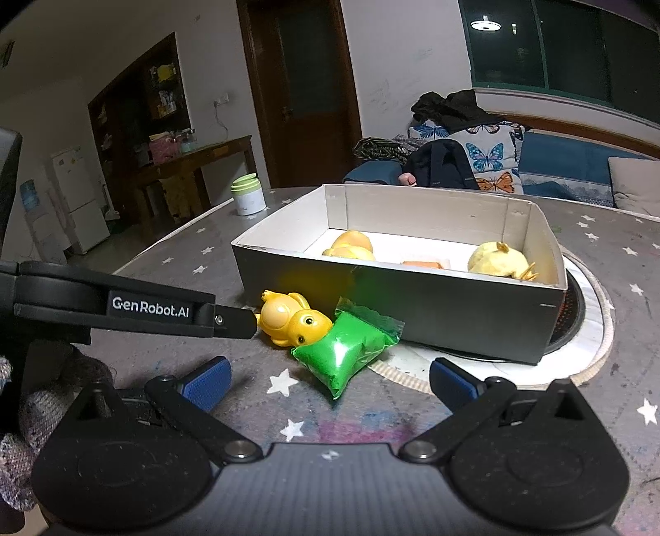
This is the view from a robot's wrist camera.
**Question:** depth of the duck at (293, 319)
**Answer:** 235 mm.

**Question:** what is distance between the box at (412, 313) and the pouch at (344, 350)
**Answer:** 60 mm.

**Question:** Please compute the straight-line distance between the round mat at (590, 325) and the duck at (293, 319).
**Answer:** 276 mm.

**Question:** Quick one: depth of the round mat at (590, 325)?
**Answer:** 210 mm.

**Question:** So how far away from us is the pouch at (344, 350) in this picture?
**Answer:** 199 mm.

**Question:** Quick sanity check: the box at (412, 313) more than 530 mm out from the camera?
**Answer:** Nope.

**Question:** Pixel (221, 461) to pixel (365, 309), how far?
**Answer:** 190 mm.

